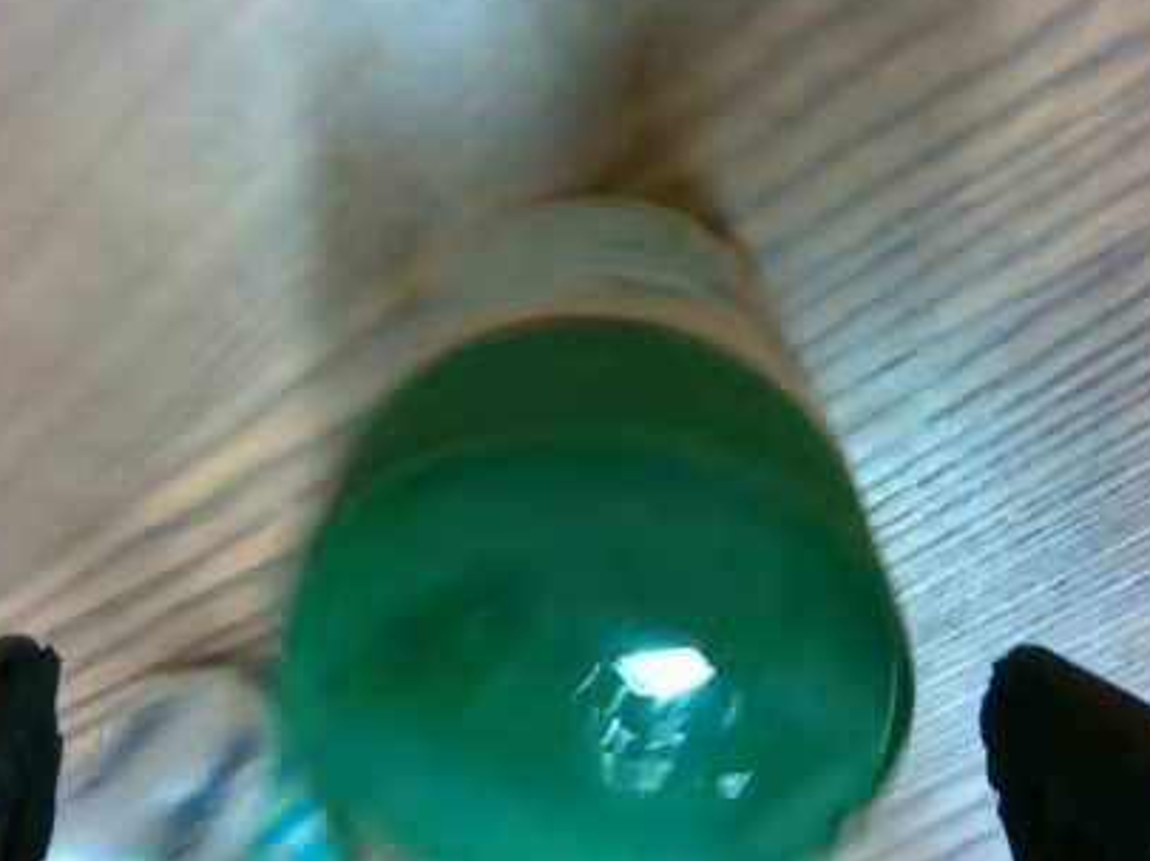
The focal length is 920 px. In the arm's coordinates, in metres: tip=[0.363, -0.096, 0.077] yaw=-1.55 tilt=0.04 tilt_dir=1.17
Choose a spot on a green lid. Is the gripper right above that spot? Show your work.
Green lid: pixel (600, 672)
Where the gripper would land: (543, 689)
Offset right in the picture ≈ 0.005 m
Offset up in the picture ≈ 0.005 m
Picture right, in the arm's axes = (cos(yaw), sin(yaw)) = (cos(-1.55), sin(-1.55)) = (0.021, -1.000)
Picture up, in the arm's axes = (-sin(yaw), cos(yaw)) = (1.000, 0.021)
Move = offset right × picture right + offset up × picture up = 0.005 × (0.021, -1.000) + 0.005 × (1.000, 0.021) = (0.005, -0.005) m
New position = tip + move = (0.363, -0.096) + (0.005, -0.005) = (0.368, -0.101) m
Distance to move = √(0.005² + (-0.005)²) = 0.007 m
Lined up (within 0.02 m)? 0.007 < 0.02, so yes
